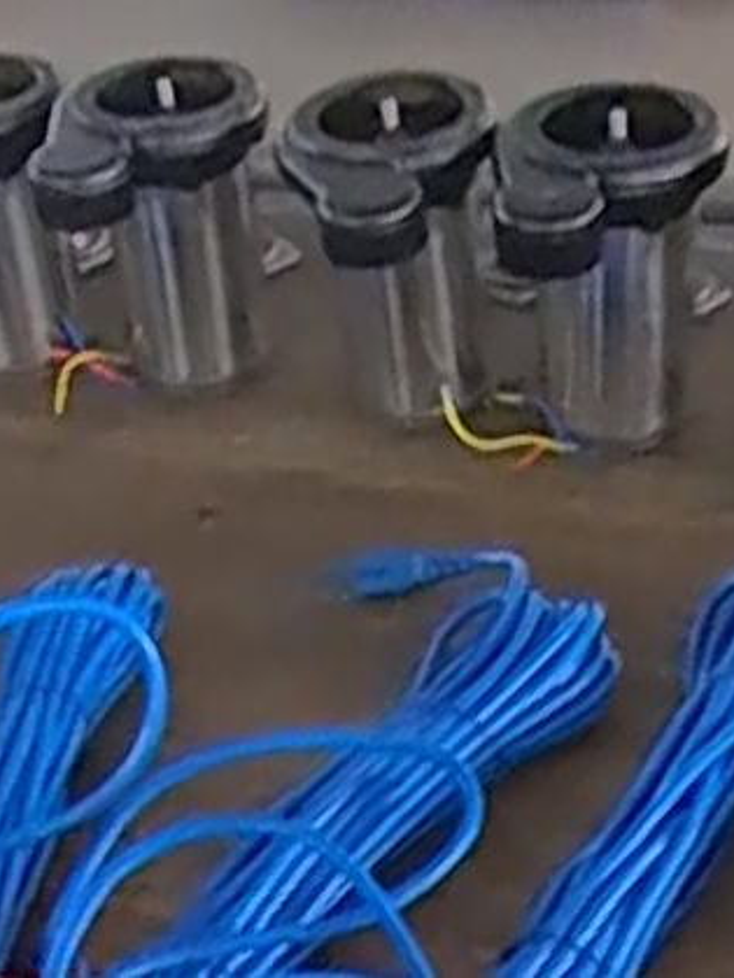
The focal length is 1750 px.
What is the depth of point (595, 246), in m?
0.912
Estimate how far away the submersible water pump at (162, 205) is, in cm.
108.5
